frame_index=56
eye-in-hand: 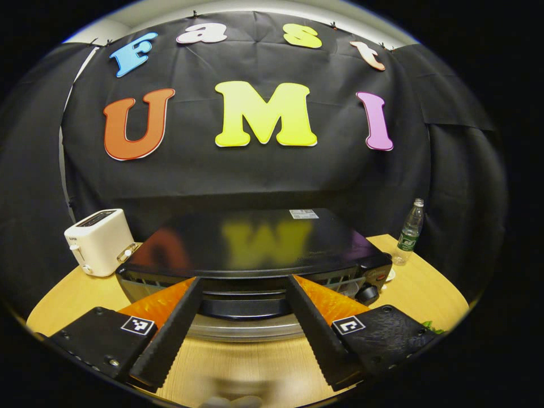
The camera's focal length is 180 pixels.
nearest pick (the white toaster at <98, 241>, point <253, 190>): the white toaster at <98, 241>
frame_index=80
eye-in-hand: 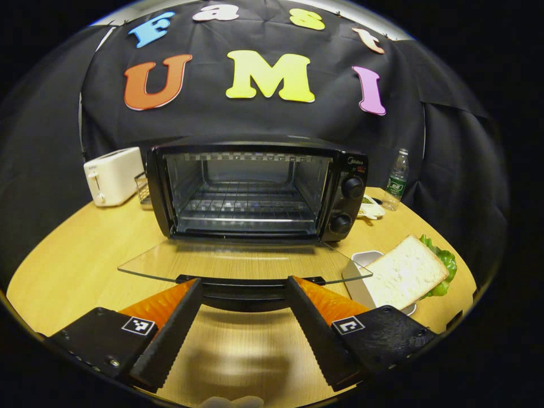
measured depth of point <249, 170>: 43.7 cm
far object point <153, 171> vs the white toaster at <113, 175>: the white toaster at <113, 175>
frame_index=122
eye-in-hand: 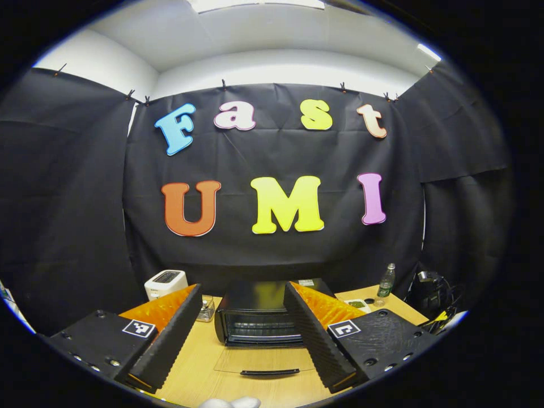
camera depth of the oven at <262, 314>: 34.4 cm
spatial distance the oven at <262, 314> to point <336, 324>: 35.4 cm
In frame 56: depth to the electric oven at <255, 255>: 18.6 cm
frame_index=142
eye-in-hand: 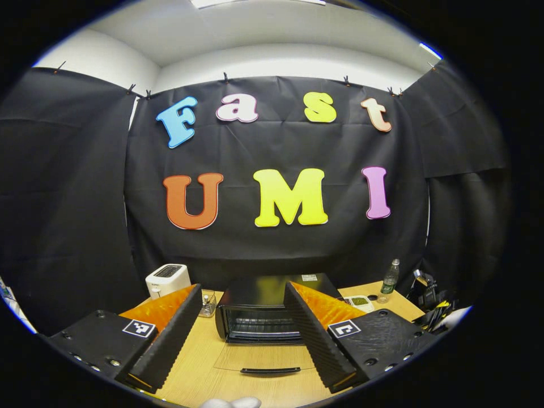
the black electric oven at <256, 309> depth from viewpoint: 34.5 cm
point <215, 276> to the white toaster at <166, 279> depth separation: 24.7 cm
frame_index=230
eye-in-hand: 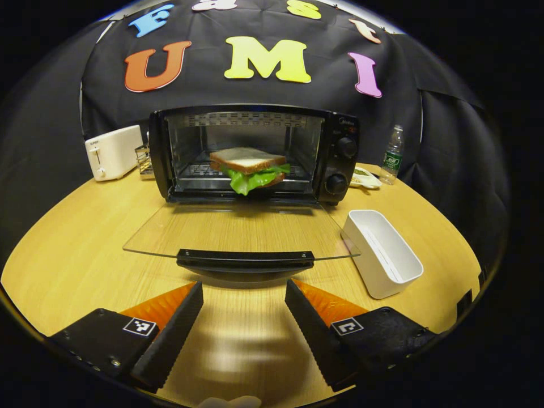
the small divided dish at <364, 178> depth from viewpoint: 45.5 cm
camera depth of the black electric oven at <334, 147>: 25.6 cm
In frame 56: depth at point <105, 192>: 43.3 cm
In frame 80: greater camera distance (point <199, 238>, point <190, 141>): point <199, 238>
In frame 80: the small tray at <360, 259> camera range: 25.1 cm
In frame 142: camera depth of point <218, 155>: 78.3 cm
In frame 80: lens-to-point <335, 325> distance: 6.7 cm
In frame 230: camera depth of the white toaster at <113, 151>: 31.7 cm
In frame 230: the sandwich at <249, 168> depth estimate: 27.7 cm
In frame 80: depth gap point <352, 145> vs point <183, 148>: 45.2 cm
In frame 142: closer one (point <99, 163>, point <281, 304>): point <281, 304>
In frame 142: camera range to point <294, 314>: 10.9 cm
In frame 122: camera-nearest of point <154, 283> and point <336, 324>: point <336, 324>
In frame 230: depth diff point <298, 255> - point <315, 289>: 4.5 cm
